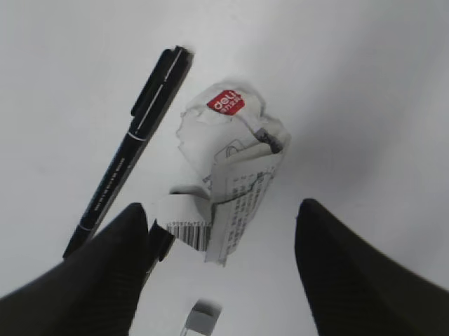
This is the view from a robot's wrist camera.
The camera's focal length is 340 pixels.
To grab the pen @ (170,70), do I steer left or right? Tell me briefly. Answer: The side of the gripper that the pen @ (170,70) is on is the left.
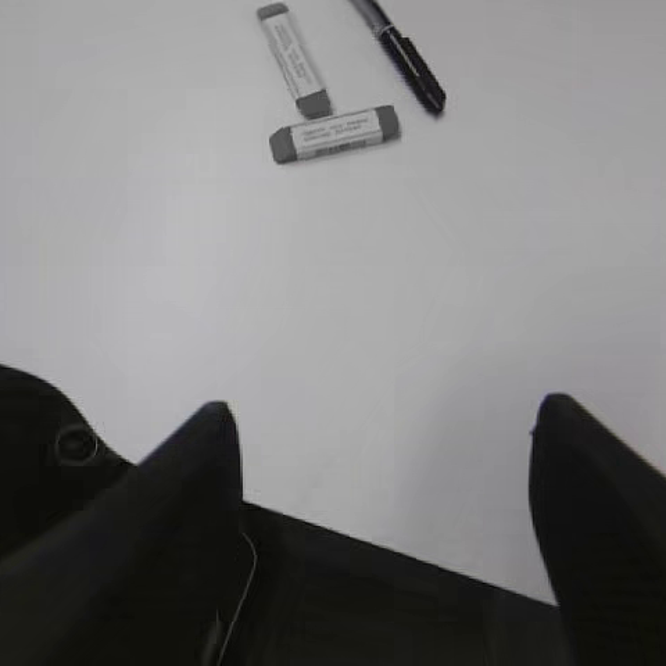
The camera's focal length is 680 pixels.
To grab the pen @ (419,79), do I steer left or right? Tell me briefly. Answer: The side of the gripper that the pen @ (419,79) is on is the right.
